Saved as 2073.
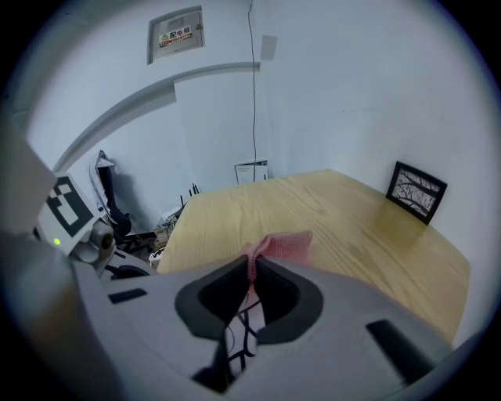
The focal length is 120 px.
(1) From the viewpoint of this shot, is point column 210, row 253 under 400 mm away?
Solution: Yes.
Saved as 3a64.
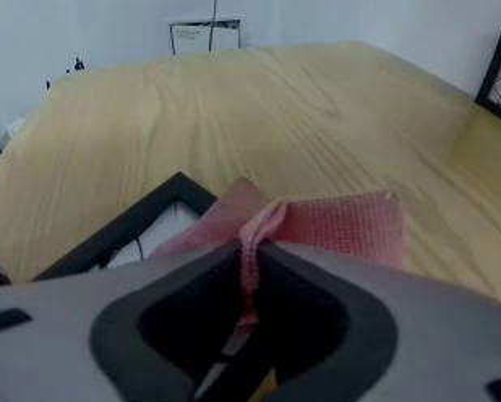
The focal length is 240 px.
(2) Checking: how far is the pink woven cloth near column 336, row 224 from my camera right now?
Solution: Roughly 121 mm from the viewpoint.
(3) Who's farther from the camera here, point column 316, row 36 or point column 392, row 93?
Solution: The farther one is point column 316, row 36.
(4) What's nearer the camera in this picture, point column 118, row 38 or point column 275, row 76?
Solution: Point column 275, row 76 is in front.
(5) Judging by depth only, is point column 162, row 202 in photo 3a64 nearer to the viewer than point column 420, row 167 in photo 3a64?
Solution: Yes.
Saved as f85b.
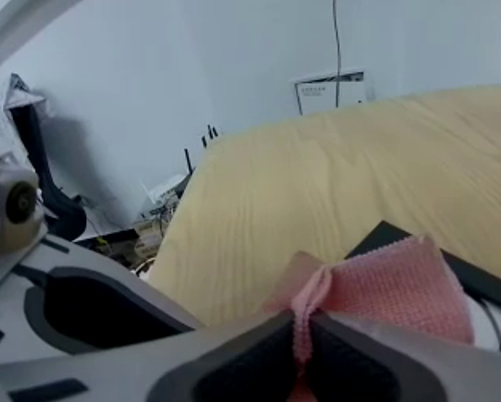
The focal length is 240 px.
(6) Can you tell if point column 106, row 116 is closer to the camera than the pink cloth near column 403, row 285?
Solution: No.
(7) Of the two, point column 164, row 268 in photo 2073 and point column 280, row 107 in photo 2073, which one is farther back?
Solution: I'd go with point column 280, row 107 in photo 2073.
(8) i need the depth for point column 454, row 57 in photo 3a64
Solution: Close to 263 mm.
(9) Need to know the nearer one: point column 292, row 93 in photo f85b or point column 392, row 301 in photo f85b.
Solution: point column 392, row 301 in photo f85b
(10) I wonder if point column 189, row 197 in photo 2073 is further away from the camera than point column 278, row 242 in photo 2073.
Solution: Yes.
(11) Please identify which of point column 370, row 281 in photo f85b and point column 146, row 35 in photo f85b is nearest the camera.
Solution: Point column 370, row 281 in photo f85b.
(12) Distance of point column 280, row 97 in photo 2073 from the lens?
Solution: Roughly 702 mm.
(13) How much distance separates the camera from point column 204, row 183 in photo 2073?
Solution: It's roughly 1010 mm from the lens.
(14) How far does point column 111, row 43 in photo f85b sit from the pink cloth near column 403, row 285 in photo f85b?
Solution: approx 1294 mm
